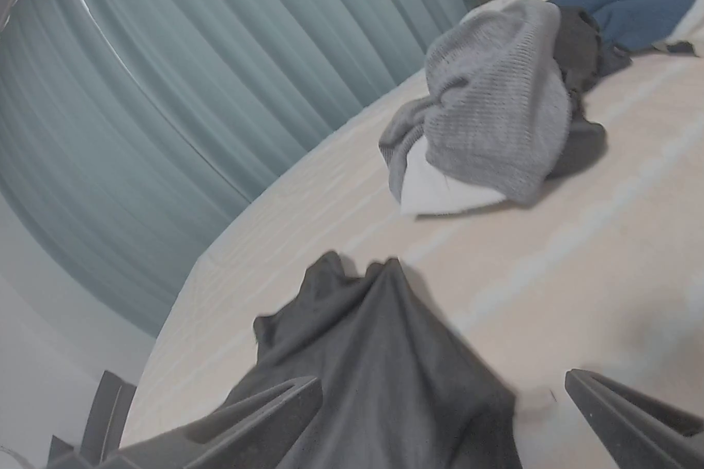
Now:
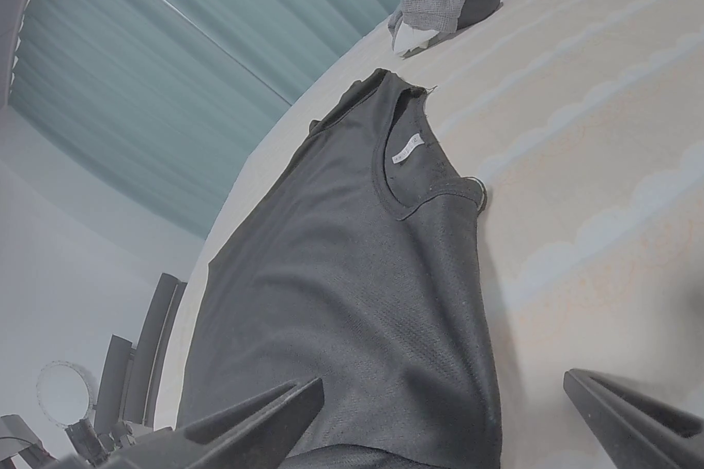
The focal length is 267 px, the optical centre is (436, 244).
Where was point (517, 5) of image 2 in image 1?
[650, 156]
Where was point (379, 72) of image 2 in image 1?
[382, 273]
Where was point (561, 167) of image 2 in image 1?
out of view
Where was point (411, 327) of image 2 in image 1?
out of view
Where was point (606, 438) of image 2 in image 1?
on the gripper
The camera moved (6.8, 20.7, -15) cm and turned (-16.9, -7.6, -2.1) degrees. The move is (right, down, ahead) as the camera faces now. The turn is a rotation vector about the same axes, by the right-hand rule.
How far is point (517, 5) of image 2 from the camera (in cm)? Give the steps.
Same point in image 1: (650, 156)
Lens distortion: too large to triangulate
Depth by eye ≈ 25.8 cm
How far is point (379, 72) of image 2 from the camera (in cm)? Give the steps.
Same point in image 1: (382, 273)
Lens distortion: too large to triangulate
Depth by eye ≈ 33.1 cm
